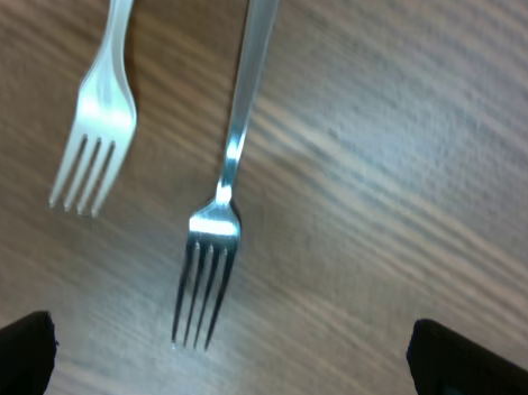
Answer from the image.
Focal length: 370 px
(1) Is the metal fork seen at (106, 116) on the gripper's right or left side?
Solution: To reach the metal fork seen at (106, 116), the hand has to go left.
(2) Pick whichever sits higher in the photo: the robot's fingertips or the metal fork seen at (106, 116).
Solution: The metal fork seen at (106, 116) is higher in the photo.
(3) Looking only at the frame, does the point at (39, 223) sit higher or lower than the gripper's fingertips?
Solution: In the frame, the point at (39, 223) appears higher than the gripper's fingertips.
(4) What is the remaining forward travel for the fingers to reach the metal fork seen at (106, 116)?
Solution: Along the gripper's pointing direction, the metal fork seen at (106, 116) lies ahead of the fingertips by 0.089 metres.
